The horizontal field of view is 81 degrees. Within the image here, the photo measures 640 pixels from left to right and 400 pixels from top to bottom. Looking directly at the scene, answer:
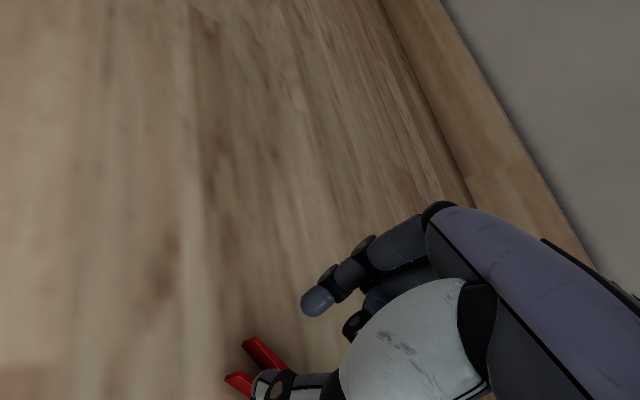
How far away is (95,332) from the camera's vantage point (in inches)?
5.04

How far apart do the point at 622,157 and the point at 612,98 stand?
83 mm

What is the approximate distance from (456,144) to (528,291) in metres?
0.58

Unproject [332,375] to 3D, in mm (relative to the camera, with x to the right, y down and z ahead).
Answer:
(3, 45, 95)

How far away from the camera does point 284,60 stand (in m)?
0.33

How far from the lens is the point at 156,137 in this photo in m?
0.19

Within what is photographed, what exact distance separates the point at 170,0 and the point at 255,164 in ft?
0.42

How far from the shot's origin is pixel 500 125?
0.57 metres

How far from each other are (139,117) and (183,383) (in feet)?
0.41

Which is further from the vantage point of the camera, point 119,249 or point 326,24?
point 326,24

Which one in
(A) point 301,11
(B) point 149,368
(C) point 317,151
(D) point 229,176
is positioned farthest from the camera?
(A) point 301,11

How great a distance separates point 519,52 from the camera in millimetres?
593

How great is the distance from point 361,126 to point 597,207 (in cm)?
33.8

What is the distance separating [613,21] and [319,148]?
0.50 meters

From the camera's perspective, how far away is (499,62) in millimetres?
612

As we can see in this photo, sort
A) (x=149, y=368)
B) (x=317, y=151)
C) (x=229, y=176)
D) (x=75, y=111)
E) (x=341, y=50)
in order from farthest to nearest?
(x=341, y=50) → (x=317, y=151) → (x=229, y=176) → (x=75, y=111) → (x=149, y=368)

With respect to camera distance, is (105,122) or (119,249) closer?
(119,249)

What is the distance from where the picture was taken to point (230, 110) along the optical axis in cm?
24.2

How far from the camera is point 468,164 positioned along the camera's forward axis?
59.1cm

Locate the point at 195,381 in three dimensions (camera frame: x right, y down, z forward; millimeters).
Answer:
(-48, 70, 145)

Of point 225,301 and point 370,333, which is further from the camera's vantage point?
point 225,301

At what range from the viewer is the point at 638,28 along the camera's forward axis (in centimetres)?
49.2

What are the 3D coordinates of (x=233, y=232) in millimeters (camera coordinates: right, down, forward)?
(-45, 17, 195)
